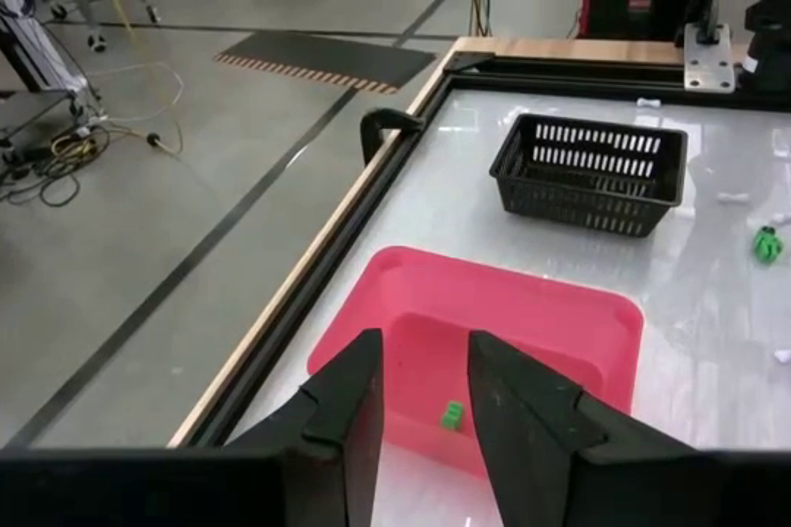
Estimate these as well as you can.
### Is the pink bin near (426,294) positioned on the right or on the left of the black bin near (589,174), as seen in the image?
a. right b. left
b

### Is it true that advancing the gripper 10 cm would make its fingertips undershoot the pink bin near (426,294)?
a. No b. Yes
b

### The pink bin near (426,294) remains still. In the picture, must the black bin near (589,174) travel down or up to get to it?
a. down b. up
a

